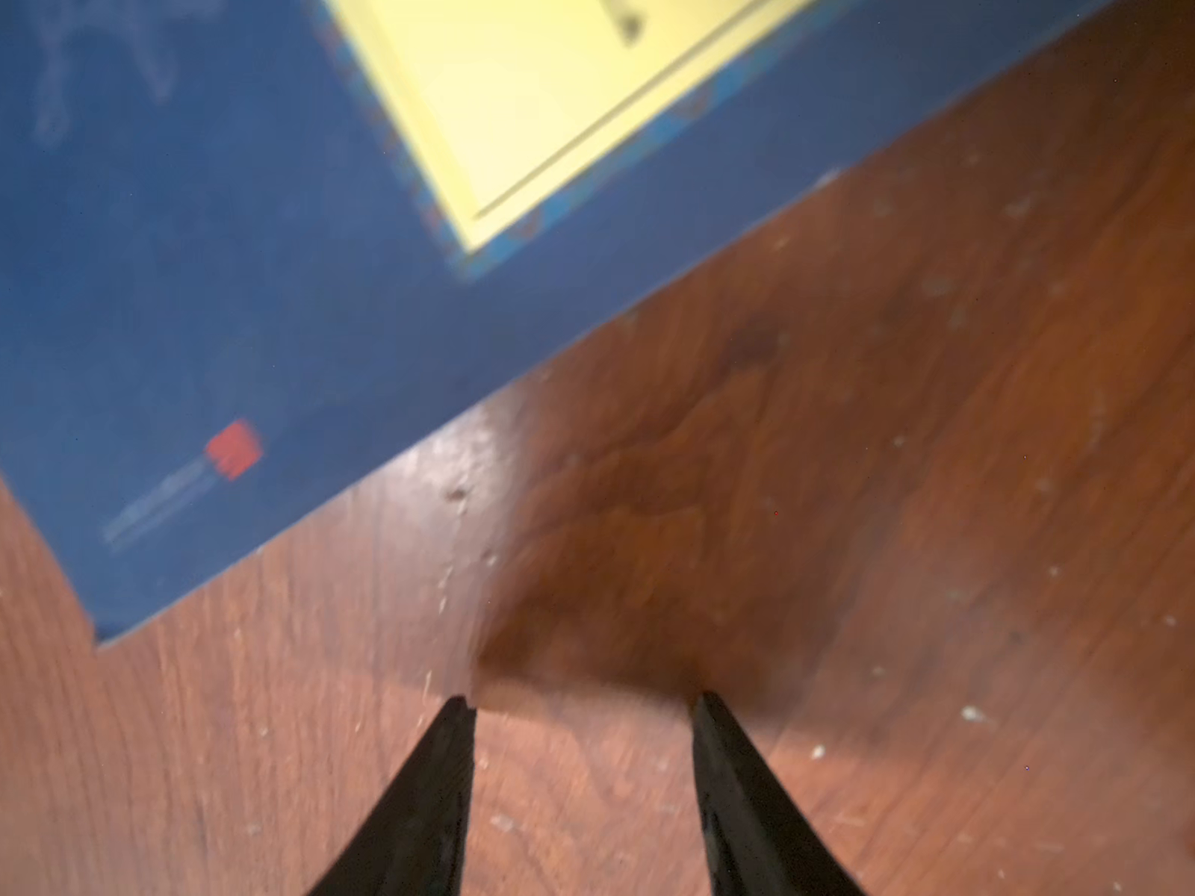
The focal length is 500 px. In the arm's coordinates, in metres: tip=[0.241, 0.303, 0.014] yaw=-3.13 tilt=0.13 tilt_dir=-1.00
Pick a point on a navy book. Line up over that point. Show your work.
Navy book: at (125, 272)
Spot straight below the gripper: (598, 719)
Gap right in the picture ≈ -0.066 m
Gap up in the picture ≈ 0.077 m
Picture right, in the arm's axes = (cos(yaw), sin(yaw)) = (cos(-3.13), sin(-3.13)) = (-1.000, -0.012)
Picture up, in the arm's axes = (-sin(yaw), cos(yaw)) = (0.012, -1.000)
Move = gap right × picture right + gap up × picture up = -0.066 × (-1.000, -0.012) + 0.077 × (0.012, -1.000) = (0.067, -0.076) m
Target = tip + move = (0.241, 0.303) + (0.067, -0.076) = (0.308, 0.227) m
Distance to move = √(0.067² + (-0.076)²) = 0.101 m
Lined up before moving (within 0.02 m)? 0.101 ≥ 0.02, so no
